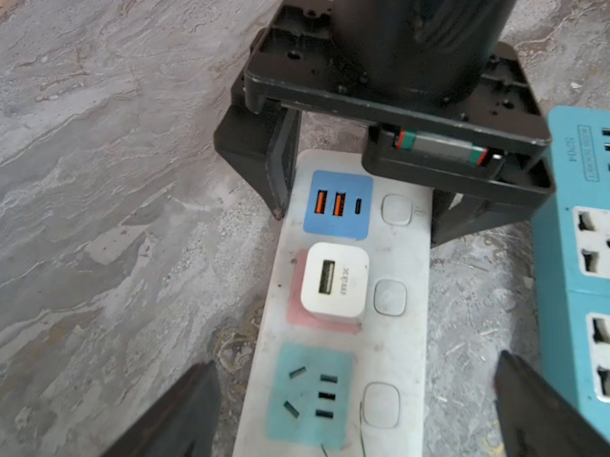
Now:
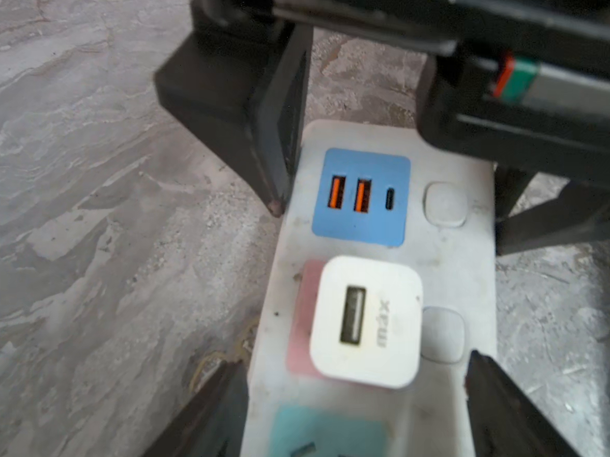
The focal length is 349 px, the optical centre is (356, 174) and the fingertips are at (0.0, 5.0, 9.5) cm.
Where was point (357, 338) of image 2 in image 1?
[328, 290]
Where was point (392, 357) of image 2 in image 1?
[349, 299]
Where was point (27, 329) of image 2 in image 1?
[90, 316]
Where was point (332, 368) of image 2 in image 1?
[313, 307]
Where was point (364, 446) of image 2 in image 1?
[337, 368]
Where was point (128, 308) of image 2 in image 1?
[164, 298]
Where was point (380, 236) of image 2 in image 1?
[351, 232]
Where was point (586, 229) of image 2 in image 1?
[471, 221]
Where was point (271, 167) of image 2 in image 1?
[277, 186]
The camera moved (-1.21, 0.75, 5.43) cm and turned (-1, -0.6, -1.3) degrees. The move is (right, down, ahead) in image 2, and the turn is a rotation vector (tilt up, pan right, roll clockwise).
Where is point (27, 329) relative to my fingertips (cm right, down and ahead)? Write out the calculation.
In image 1: (90, 316)
Lens distortion: small
Corrected for the turn = (90, 316) rotated by (1, 0.6, 1.3) degrees = (94, 302)
Shift in x = 94 - 27 = 67 px
Pixels from centre = 94 - 356 = -262 px
Depth = (focal length * move right - pixels from centre * move ahead) / shift = (349 * (-1.21) - (-262) * 5.43) / 67 = (-422.29 - (-1422.66)) / 67 = 1000.37 / 67 = 14.9 cm
Right of the camera ≈ -14.1 cm
Down from the camera ≈ 6.2 cm
From the fingertips = (right, down, depth) - fingertips = (-14.1, 6.2, 14.9) - (0.0, 5.0, 9.5) = (-14.1, 1.2, 5.4) cm
Is that point where the fingertips would close? no
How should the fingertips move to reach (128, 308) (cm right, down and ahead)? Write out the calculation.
In image 1: (164, 298)
Lens distortion: small
Corrected for the turn = (164, 298) rotated by (1, 0.6, 1.3) degrees = (167, 286)
Shift in x = 167 - 128 = 39 px
Pixels from centre = 167 - 356 = -189 px
Depth = (focal length * move right - pixels from centre * move ahead) / shift = (349 * (-1.21) - (-189) * 5.43) / 39 = (-422.29 - (-1026.27)) / 39 = 603.98 / 39 = 15.5 cm
Right of the camera ≈ -10.1 cm
Down from the camera ≈ 5.6 cm
From the fingertips = (right, down, depth) - fingertips = (-10.1, 5.6, 15.5) - (0.0, 5.0, 9.5) = (-10.1, 0.6, 6.0) cm
Is that point where the fingertips would close? no
